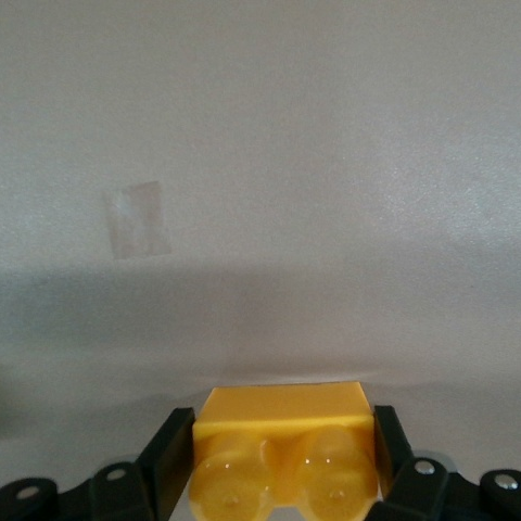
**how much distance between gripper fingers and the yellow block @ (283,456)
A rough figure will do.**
1 inch

